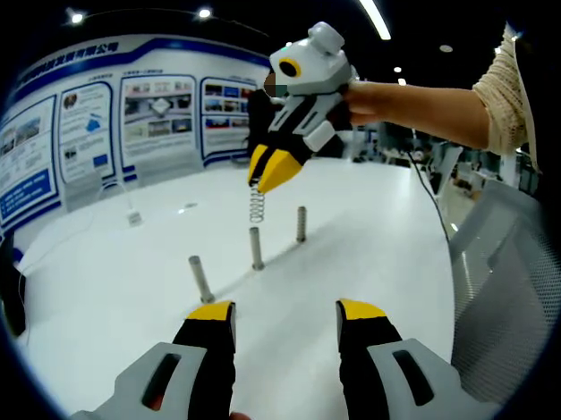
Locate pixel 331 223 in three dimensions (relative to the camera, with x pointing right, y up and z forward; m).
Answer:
(0.102, -0.027, 0.369)

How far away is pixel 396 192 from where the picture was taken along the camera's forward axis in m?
0.605

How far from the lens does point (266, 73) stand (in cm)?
249.2

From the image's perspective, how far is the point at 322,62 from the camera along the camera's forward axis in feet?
0.463

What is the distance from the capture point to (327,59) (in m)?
0.141

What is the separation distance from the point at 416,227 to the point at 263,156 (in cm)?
35.6

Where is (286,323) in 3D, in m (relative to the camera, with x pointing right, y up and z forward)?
(0.006, -0.109, 0.160)

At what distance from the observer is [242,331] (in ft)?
0.488

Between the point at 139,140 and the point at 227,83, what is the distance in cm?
138.3

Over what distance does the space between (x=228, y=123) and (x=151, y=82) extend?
1.204 metres

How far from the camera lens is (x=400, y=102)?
0.580 ft

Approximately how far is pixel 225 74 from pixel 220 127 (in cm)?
79.0

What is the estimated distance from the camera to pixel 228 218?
404 millimetres

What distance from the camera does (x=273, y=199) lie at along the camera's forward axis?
520 mm

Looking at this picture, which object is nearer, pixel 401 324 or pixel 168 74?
pixel 401 324

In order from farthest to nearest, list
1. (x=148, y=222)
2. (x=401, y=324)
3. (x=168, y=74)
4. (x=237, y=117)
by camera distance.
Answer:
1. (x=237, y=117)
2. (x=168, y=74)
3. (x=148, y=222)
4. (x=401, y=324)

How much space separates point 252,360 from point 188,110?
2405 mm

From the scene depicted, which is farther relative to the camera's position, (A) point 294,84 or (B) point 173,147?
(B) point 173,147

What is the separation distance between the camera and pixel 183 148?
6.370 ft

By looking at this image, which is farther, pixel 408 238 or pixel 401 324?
pixel 408 238

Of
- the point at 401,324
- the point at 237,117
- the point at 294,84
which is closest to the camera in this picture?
the point at 401,324

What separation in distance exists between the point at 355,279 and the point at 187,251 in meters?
0.255

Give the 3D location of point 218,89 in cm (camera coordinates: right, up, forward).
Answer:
(-80.9, 157.9, 203.2)
